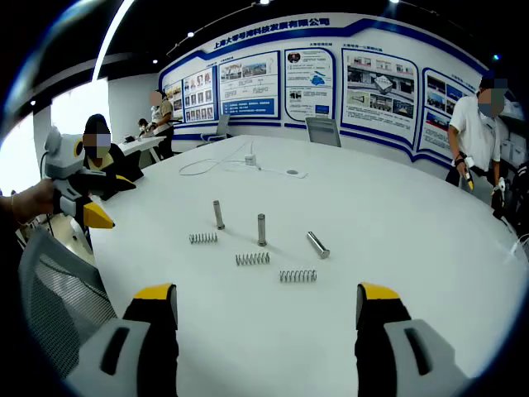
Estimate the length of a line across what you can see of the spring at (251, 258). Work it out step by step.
Real size ≈ 5.1 cm
Edges: (235, 260), (268, 257)
Apparent size = √((268 - 235)² + (260 - 257)²) = 33 px
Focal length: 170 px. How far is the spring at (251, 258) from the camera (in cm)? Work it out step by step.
Depth = focal length · real size / apparent size = 170 · 5.1 / 33 = 26.3 cm
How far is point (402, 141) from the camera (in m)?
1.519
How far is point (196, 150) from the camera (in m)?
0.926
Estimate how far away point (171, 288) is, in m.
0.093
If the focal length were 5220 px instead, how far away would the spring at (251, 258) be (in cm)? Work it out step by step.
Depth = focal length · real size / apparent size = 5220 · 5.1 / 33 = 806.7 cm
